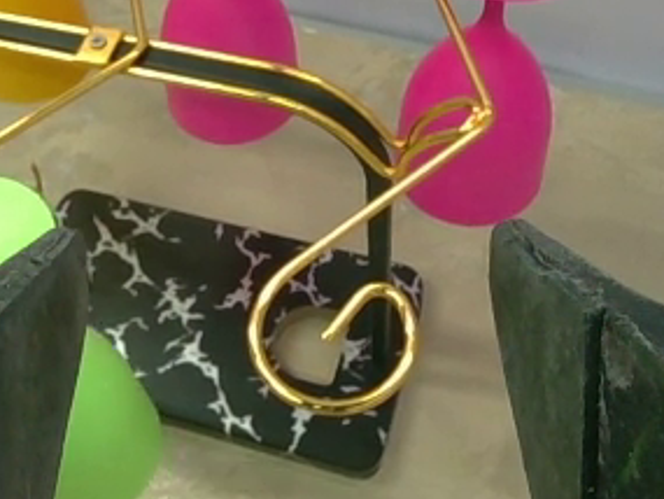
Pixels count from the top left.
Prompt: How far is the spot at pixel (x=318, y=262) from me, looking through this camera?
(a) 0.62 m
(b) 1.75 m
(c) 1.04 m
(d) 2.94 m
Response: a

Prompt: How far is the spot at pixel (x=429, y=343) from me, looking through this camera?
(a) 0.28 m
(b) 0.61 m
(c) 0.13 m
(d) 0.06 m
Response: b

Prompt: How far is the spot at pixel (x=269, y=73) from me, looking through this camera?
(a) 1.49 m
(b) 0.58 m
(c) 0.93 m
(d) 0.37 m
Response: d

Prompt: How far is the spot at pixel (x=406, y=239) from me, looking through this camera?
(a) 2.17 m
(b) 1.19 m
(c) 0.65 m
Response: c

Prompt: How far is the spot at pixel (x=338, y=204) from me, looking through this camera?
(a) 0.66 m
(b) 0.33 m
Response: a

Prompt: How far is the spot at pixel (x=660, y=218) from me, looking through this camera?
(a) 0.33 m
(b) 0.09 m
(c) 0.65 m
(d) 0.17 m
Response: c

